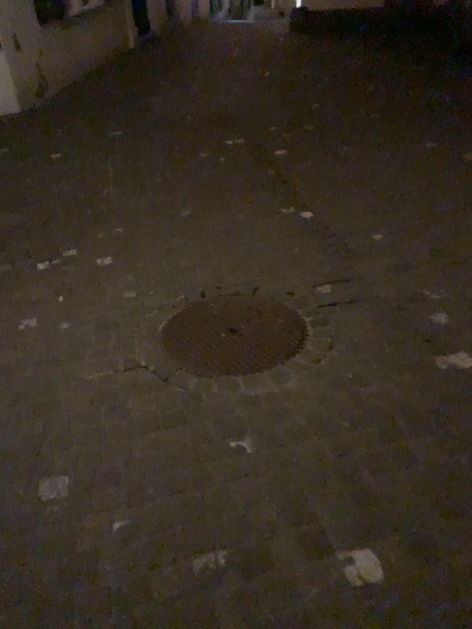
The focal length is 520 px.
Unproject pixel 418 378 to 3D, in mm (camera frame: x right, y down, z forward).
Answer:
(752, 291, 2125)

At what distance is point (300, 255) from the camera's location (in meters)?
3.23

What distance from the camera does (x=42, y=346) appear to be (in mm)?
2520

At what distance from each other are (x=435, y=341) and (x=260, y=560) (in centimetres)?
134

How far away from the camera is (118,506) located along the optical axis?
1640 mm

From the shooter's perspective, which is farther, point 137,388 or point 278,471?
point 137,388

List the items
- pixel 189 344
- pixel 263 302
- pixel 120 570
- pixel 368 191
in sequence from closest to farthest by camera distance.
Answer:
1. pixel 120 570
2. pixel 189 344
3. pixel 263 302
4. pixel 368 191

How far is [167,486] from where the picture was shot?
170cm

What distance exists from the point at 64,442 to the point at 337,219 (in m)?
2.47

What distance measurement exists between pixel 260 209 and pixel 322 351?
1825 mm

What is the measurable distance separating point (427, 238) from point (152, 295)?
1.75 metres

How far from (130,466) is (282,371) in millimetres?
770

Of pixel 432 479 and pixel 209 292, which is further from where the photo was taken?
pixel 209 292

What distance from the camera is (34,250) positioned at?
3590 millimetres

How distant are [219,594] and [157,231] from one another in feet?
8.88

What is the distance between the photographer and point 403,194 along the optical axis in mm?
3873

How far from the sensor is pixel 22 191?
4.53 metres

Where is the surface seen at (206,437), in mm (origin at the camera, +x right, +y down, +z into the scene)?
(-104, 474, 1891)

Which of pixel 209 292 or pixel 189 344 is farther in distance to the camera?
pixel 209 292

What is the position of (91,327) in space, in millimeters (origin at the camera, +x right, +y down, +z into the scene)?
(-739, 98, 2654)

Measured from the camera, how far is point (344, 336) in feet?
7.97

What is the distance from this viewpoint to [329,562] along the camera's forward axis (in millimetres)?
1435

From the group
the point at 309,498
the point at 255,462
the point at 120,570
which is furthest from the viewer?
the point at 255,462
